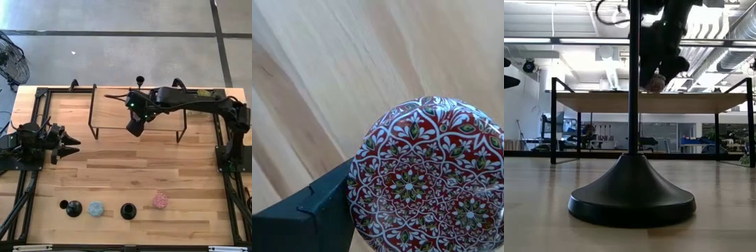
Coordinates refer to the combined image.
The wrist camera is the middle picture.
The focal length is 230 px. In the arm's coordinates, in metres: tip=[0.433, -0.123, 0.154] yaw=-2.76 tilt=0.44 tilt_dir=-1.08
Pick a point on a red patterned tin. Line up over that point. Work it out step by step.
Red patterned tin: at (438, 177)
Where the gripper would land: (434, 164)
Offset right in the picture ≈ 0.000 m
Offset up in the picture ≈ 0.000 m
Picture right, in the arm's axes = (cos(yaw), sin(yaw)) = (cos(-2.76), sin(-2.76)) = (-0.928, -0.372)
Picture up, in the arm's axes = (-sin(yaw), cos(yaw)) = (0.372, -0.928)
Move = offset right * picture right + offset up * picture up = 0.000 * (-0.928, -0.372) + 0.000 * (0.372, -0.928) = (0.000, 0.000) m
Target = tip + move = (0.433, -0.123) + (0.000, 0.000) = (0.433, -0.123) m
Length of the move = sqrt(0.000^2 + 0.000^2) = 0.000 m
Already lined up (within 0.02 m)? 0.000 < 0.02, so yes
